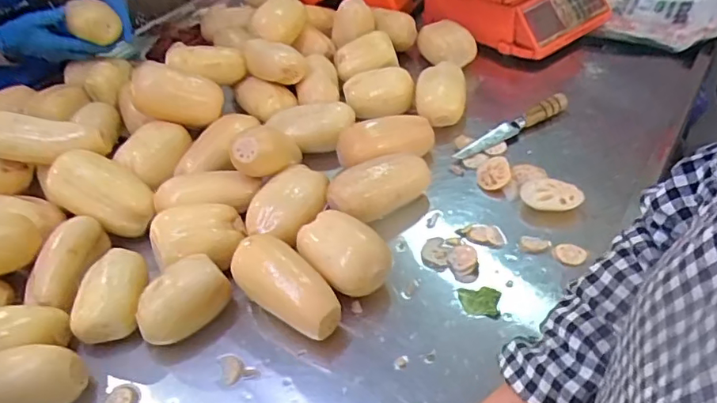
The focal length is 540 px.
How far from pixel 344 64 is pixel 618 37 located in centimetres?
50.3

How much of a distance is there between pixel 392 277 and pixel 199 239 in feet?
0.758

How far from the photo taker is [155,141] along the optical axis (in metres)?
0.795

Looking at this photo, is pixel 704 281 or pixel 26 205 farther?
pixel 26 205

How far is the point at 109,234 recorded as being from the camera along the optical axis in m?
0.730

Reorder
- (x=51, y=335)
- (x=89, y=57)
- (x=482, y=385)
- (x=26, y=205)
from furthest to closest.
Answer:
(x=89, y=57)
(x=26, y=205)
(x=51, y=335)
(x=482, y=385)

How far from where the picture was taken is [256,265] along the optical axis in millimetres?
570

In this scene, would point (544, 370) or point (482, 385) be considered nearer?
point (544, 370)

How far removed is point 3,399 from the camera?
1.645 feet

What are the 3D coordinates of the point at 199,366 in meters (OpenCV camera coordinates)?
(-0.170, 0.176, 0.572)

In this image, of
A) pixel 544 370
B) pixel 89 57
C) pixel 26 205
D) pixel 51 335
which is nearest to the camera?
pixel 544 370

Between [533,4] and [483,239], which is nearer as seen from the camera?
[483,239]

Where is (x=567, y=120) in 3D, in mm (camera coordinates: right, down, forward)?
(313, -121, 800)

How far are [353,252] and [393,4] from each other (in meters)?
0.726

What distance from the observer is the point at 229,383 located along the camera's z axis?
1.785ft

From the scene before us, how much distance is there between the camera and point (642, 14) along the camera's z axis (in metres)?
1.020

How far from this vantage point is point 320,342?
1.828 feet

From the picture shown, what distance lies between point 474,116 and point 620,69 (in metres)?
0.284

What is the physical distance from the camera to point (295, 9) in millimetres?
1020

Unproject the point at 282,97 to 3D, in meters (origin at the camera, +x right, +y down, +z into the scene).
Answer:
(-0.131, -0.180, 0.928)

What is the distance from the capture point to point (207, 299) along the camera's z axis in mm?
572

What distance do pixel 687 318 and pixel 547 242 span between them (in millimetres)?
440

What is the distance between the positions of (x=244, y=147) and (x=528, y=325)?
0.393 m
